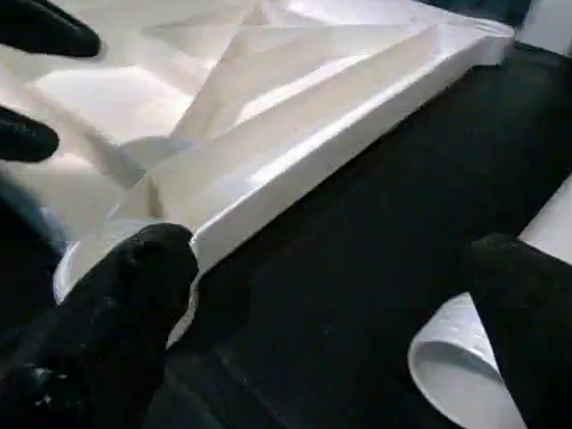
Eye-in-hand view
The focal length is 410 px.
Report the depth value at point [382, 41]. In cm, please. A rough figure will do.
Looks like 47 cm.
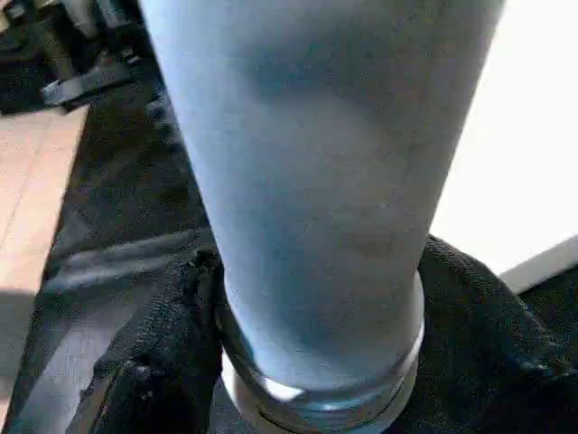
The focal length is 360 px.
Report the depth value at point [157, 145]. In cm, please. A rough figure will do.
Looks like 22 cm.
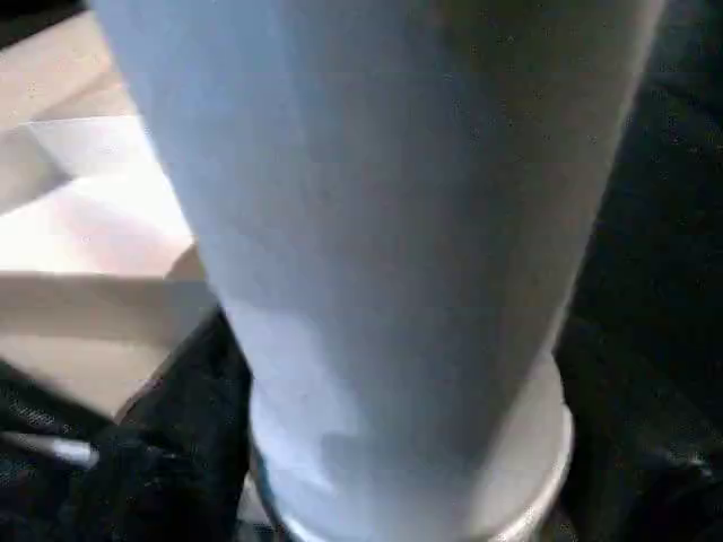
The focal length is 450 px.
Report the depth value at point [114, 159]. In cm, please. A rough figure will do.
Looks like 25 cm.
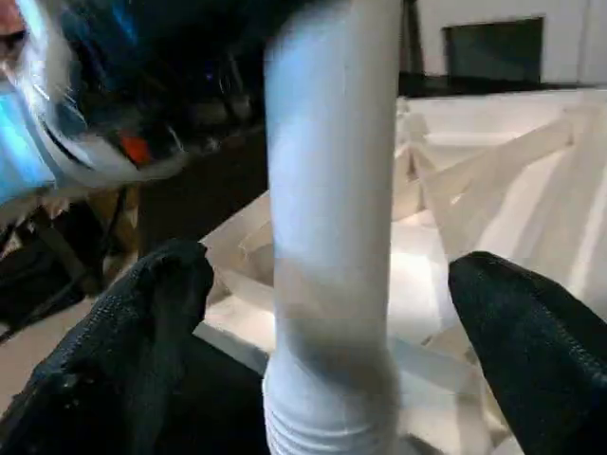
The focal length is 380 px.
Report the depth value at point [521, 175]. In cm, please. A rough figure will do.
Looks like 39 cm.
